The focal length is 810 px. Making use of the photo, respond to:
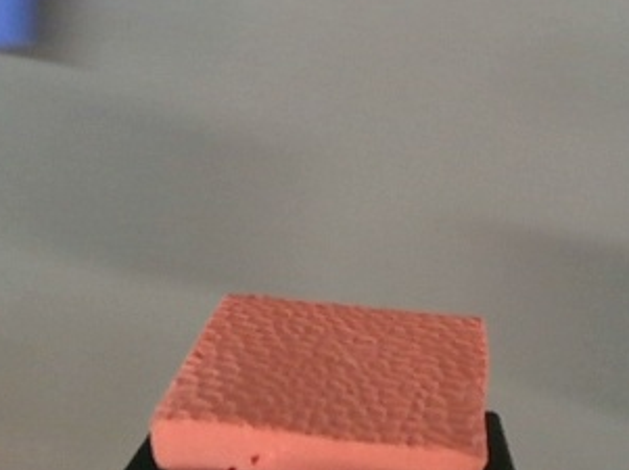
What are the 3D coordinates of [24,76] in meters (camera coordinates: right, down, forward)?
(-0.122, -0.068, 0.348)

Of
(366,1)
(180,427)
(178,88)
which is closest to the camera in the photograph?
(180,427)

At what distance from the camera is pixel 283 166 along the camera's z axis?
33.6 cm

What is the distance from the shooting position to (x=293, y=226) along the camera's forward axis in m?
0.343

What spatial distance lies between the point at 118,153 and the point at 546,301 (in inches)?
7.48

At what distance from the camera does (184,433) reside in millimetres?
134

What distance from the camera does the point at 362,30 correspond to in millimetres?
311

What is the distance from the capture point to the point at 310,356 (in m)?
0.155

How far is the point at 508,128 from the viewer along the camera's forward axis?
12.24 inches

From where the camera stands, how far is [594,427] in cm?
34.2

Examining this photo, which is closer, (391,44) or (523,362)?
(391,44)

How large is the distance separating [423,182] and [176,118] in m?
0.106

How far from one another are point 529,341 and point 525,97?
0.103 m

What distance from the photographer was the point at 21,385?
39.7 centimetres

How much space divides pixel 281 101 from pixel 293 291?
82 millimetres

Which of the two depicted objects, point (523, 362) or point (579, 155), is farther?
point (523, 362)

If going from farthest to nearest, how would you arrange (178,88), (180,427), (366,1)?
(178,88) → (366,1) → (180,427)

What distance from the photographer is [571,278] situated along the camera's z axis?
0.324 meters

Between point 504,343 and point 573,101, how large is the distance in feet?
0.346

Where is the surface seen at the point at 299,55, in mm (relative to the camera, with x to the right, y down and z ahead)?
(-5, -72, 320)

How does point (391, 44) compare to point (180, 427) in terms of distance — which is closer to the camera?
point (180, 427)

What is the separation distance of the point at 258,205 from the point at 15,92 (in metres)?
0.114

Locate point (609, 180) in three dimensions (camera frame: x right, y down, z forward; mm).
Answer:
(116, -21, 309)
